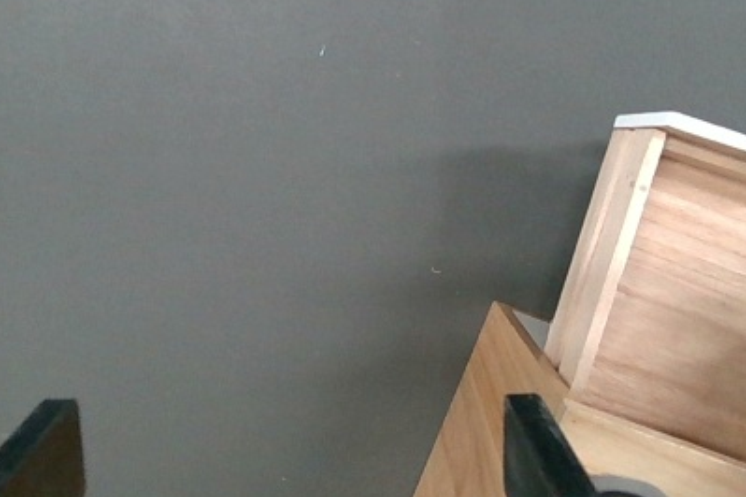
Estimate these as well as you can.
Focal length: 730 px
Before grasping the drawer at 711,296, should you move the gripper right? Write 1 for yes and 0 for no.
1
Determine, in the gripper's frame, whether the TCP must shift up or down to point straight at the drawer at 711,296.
down
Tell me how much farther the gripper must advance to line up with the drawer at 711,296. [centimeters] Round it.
33 cm
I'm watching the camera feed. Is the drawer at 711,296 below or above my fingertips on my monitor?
above
